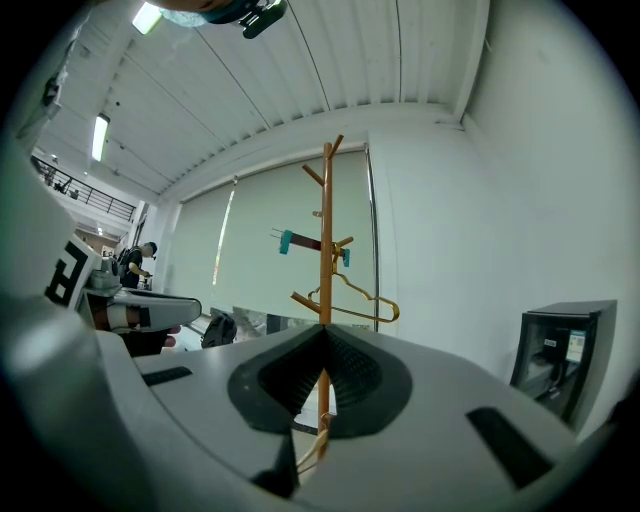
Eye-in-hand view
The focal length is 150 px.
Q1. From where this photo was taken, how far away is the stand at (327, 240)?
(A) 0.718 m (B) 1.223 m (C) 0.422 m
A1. (C) 0.422 m

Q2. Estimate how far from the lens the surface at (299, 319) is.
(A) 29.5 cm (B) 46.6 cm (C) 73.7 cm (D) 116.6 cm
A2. (D) 116.6 cm

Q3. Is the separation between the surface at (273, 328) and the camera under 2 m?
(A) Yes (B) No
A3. (A) Yes

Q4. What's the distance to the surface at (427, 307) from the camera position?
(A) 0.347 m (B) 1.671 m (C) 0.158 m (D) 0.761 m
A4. (D) 0.761 m

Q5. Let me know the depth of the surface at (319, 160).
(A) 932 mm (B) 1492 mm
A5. (B) 1492 mm

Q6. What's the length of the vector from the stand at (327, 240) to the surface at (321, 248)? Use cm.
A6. 2.8 cm.

